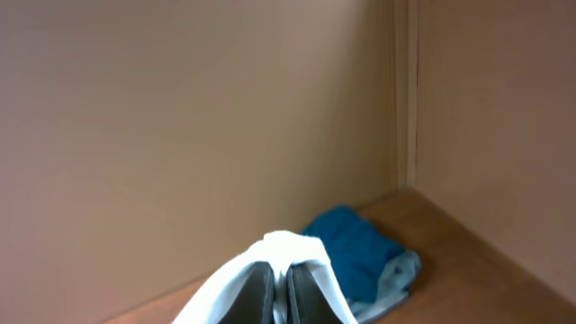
Of the surface at x=143, y=256 and the surface at x=539, y=281, the one with the larger depth is the surface at x=143, y=256.
The camera sees the surface at x=71, y=289 at a depth of 72.0 cm.
As for the surface at x=64, y=119 and the surface at x=456, y=69, the farther away is the surface at x=456, y=69.
The distance of the surface at x=64, y=119 from the surface at x=463, y=260 is about 91.4 cm.
The picture puts the surface at x=485, y=247 at a depth of 70.6 cm.
Between the surface at x=143, y=256 and the surface at x=485, y=247, the distance is 85.3 cm.
The estimated distance from the surface at x=456, y=69 to the surface at x=71, y=289 is 105.0 cm.
